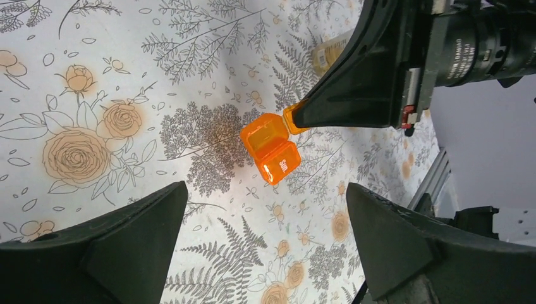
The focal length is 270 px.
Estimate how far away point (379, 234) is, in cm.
10.5
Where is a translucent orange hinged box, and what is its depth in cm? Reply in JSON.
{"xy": [272, 150], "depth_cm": 23.6}
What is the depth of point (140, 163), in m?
0.217
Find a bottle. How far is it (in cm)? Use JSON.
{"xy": [328, 50], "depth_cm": 35.7}
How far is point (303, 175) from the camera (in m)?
0.347
